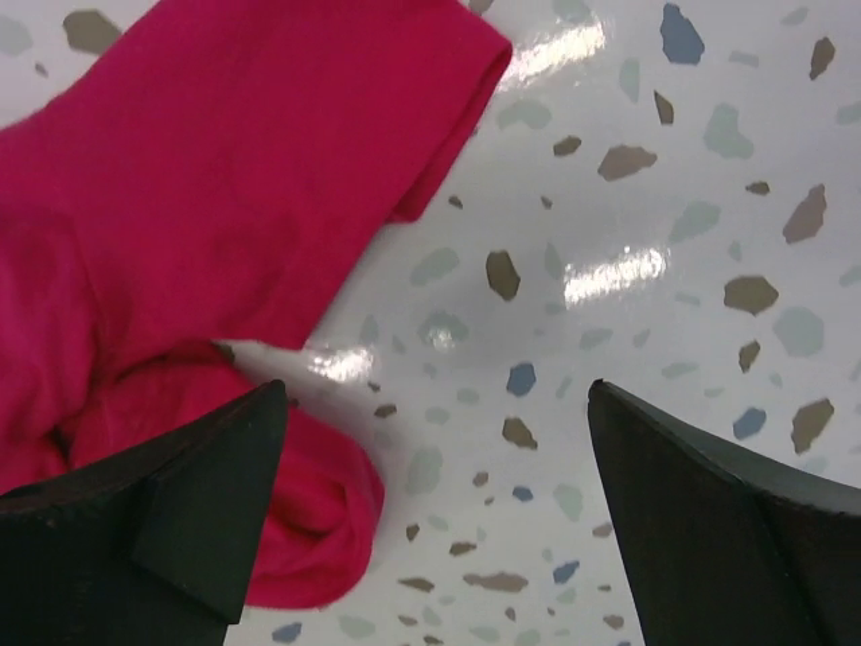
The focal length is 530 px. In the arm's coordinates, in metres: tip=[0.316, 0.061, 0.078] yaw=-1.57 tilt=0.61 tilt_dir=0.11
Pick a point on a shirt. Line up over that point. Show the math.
Shirt: pixel (202, 202)
Where the gripper would land: (450, 328)
Gap right in the picture ≈ -0.092 m
Gap up in the picture ≈ 0.050 m
Picture right, in the arm's axes = (cos(yaw), sin(yaw)) = (cos(-1.57), sin(-1.57)) = (0.001, -1.000)
Picture up, in the arm's axes = (-sin(yaw), cos(yaw)) = (1.000, 0.001)
Move = gap right × picture right + gap up × picture up = -0.092 × (0.001, -1.000) + 0.050 × (1.000, 0.001) = (0.050, 0.092) m
New position = tip + move = (0.316, 0.061) + (0.050, 0.092) = (0.366, 0.153) m
Distance to move = √(0.050² + 0.092²) = 0.105 m
Lined up before the move (within 0.02 m)? 0.105 ≥ 0.02, so no
